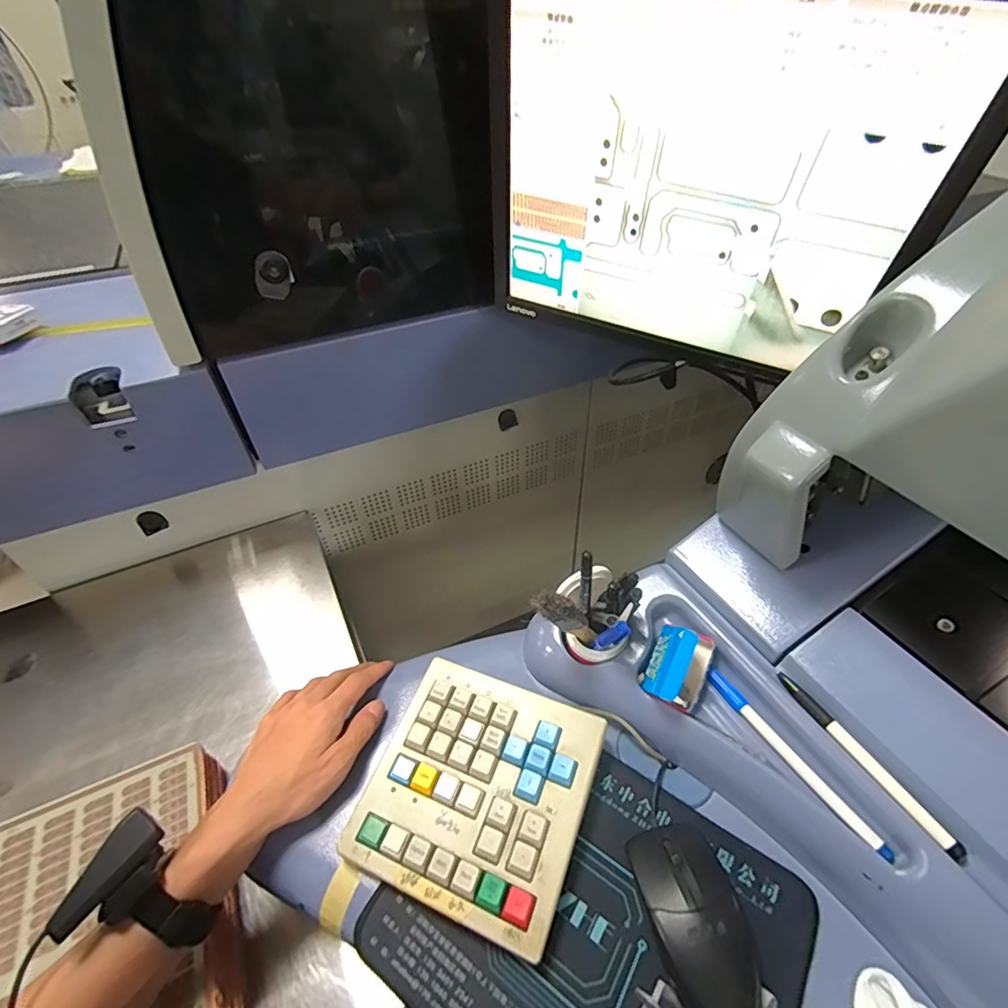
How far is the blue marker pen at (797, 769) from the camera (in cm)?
37.1
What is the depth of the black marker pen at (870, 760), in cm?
34.9
